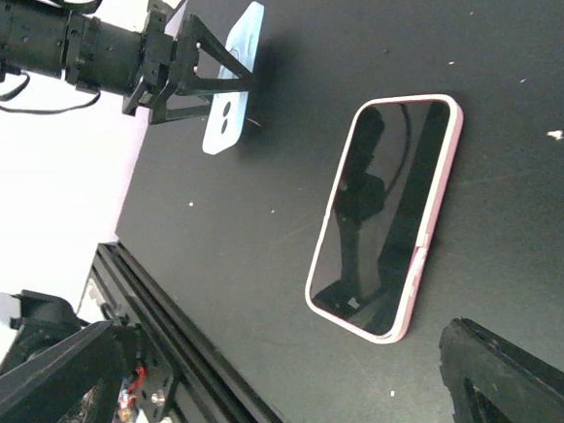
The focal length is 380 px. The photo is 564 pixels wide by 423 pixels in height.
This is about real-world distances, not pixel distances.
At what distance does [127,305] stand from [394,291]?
1.327ft

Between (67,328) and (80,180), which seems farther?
(80,180)

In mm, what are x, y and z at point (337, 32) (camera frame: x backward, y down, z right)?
(-327, -155, 48)

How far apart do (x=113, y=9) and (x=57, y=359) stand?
27.97 inches

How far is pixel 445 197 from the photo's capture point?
22.3 centimetres

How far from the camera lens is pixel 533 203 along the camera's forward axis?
0.619ft

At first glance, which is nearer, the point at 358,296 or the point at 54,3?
the point at 358,296

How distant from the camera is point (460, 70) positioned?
23.3 centimetres

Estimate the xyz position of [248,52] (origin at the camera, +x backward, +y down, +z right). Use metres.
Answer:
(-0.387, -0.163, -0.035)

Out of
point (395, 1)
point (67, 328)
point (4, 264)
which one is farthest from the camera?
point (4, 264)

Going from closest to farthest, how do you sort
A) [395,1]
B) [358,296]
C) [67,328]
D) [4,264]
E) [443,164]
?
1. [443,164]
2. [358,296]
3. [395,1]
4. [67,328]
5. [4,264]

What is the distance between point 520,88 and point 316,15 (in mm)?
214

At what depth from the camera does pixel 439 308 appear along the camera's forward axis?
212mm

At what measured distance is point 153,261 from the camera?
50.8 cm

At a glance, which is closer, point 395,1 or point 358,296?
point 358,296

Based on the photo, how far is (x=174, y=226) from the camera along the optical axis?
481 millimetres

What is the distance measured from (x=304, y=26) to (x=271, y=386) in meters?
0.324

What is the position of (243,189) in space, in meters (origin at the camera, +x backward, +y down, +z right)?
(-0.382, -0.022, -0.039)

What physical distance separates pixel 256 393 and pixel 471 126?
0.250 metres

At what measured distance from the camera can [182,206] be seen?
18.77 inches

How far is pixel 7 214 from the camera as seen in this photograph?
0.607m

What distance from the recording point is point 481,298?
0.197m

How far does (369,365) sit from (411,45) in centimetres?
21.6
